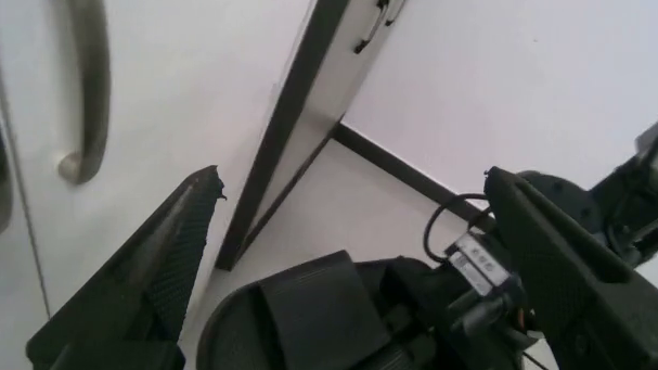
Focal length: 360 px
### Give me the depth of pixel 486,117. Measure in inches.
46.2 inches.

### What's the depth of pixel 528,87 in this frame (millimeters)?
1088 millimeters.

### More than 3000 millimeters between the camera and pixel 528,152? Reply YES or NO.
NO.

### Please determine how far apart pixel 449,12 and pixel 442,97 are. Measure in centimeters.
25.6 centimeters.

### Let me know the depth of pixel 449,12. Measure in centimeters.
105.6 centimeters.

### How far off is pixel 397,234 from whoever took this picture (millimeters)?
1162 millimeters.

